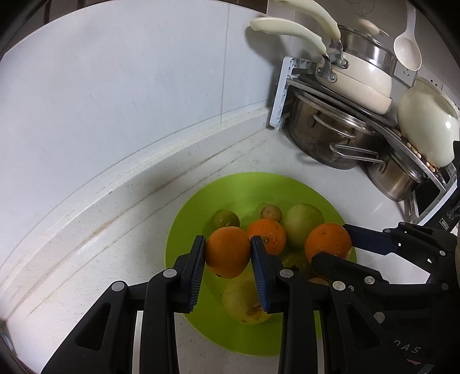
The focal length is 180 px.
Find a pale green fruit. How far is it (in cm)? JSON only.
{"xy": [301, 218], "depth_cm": 16.4}
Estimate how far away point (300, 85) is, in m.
0.244
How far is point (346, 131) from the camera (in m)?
0.227
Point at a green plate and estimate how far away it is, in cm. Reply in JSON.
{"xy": [243, 194], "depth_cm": 22.4}
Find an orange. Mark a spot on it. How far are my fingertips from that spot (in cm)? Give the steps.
Where the fingertips would meet: at (228, 241), depth ≈ 13.1 cm
Orange: at (227, 253), depth ≈ 10.2 cm
Ahead = object depth - fingertip depth = 10.2 - 13.1 = -2.9 cm
Right of the fingertips ≈ 0.0 cm
Down from the fingertips ≈ 0.0 cm
Straight-line distance = √(ahead² + right² + down²) = √((-2.9)² + 0.0² + 0.0²) = 2.9 cm
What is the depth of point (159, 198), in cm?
22.4
